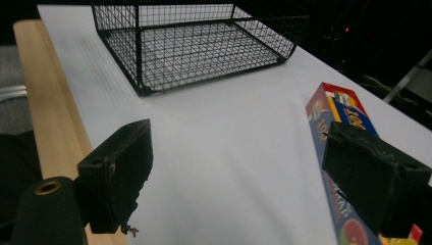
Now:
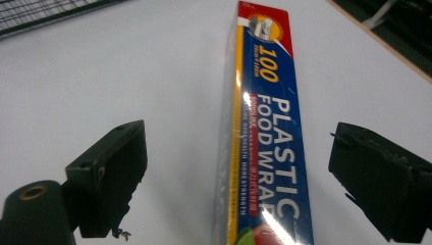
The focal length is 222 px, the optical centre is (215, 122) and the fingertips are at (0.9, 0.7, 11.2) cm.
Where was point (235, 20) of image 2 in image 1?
[323, 93]
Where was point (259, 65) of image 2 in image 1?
[350, 120]
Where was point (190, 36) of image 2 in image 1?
[280, 102]
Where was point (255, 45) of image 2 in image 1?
[343, 108]
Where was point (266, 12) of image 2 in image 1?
[341, 90]
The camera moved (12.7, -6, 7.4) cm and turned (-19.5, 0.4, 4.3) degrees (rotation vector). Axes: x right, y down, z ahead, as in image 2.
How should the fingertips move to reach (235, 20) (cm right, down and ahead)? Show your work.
Match in image 1: (323, 93)
Lens distortion: small
Without the rotation = (323, 93) rotated by (19.5, -0.4, -4.3) degrees = (328, 0)
Disparity in x = 328 − 235 = 93 px
Pixels from centre = 328 − 215 = 113 px
Depth = (focal length × move right − pixels from centre × move ahead) / disparity = (222 × 12.7 − 113 × 7.4) / 93 = (2819.4 − 836.2) / 93 = 1983.2 / 93 = 21.3 cm
Right of the camera = (x − centre x) × depth / focal length = (235 − 215) × 21.3 / 222 = 1.9 cm
Down from the camera = (y − centre y) × depth / focal length = (20 − 122) × 21.3 / 222 = -9.8 cm
From the fingertips = (right, down, depth) − fingertips = (1.9, -9.8, 21.3) − (0.9, 0.7, 11.2) = (1.0, -10.5, 10.1) cm
Between the fingers? no
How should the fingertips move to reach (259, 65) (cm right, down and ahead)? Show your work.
Match in image 1: (350, 120)
Lens distortion: small
Without the rotation = (350, 120) rotated by (19.5, -0.4, -4.3) degrees = (354, 30)
Disparity in x = 354 − 259 = 95 px
Pixels from centre = 354 − 215 = 139 px
Depth = (focal length × move right − pixels from centre × move ahead) / disparity = (222 × 12.7 − 139 × 7.4) / 95 = (2819.4 − 1028.6) / 95 = 1790.8 / 95 = 18.9 cm
Right of the camera = (x − centre x) × depth / focal length = (259 − 215) × 18.9 / 222 = 3.7 cm
Down from the camera = (y − centre y) × depth / focal length = (65 − 122) × 18.9 / 222 = -4.9 cm
From the fingertips = (right, down, depth) − fingertips = (3.7, -4.9, 18.9) − (0.9, 0.7, 11.2) = (2.8, -5.6, 7.7) cm
Between the fingers? no
